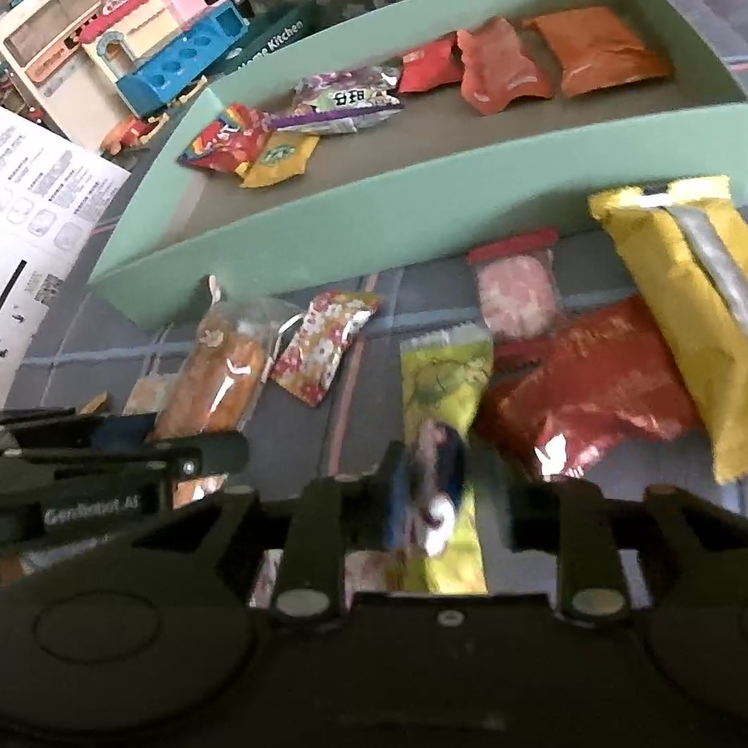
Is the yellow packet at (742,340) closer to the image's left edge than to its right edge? No
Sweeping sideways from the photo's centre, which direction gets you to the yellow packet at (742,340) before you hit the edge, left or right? Right
